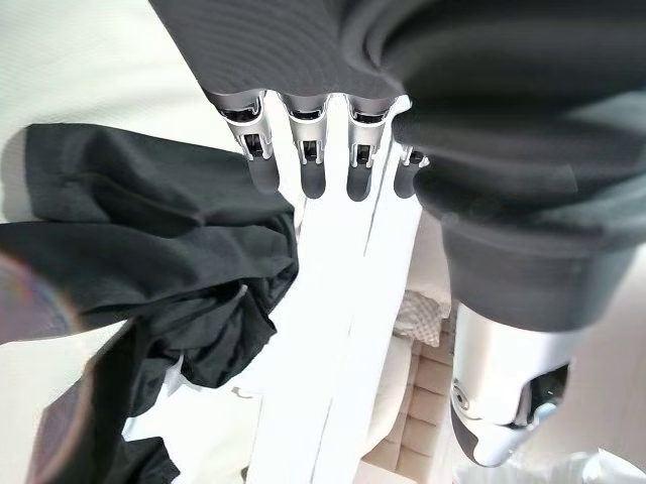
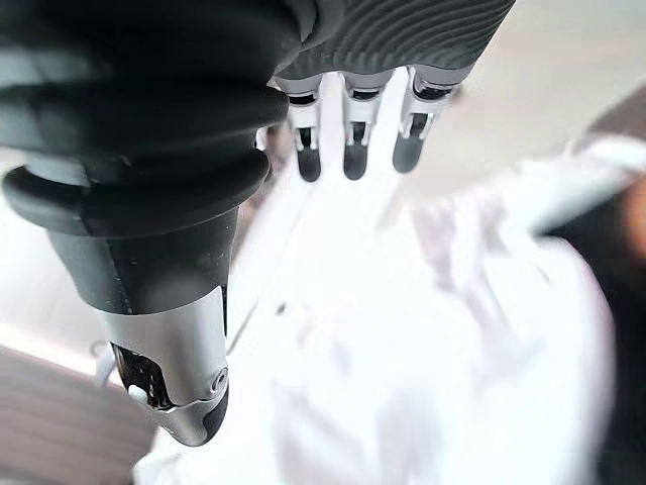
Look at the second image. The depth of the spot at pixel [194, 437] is 97 mm.
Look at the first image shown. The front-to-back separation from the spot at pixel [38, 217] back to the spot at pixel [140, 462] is 130 mm.
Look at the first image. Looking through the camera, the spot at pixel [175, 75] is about 294 mm away.
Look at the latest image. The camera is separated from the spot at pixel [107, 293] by 65 mm.
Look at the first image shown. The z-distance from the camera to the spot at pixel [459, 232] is 63 mm.
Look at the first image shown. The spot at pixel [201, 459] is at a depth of 477 mm.
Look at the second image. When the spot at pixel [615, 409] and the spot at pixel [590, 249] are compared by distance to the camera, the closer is the spot at pixel [615, 409].
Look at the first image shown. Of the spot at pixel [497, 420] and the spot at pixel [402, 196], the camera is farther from the spot at pixel [402, 196].
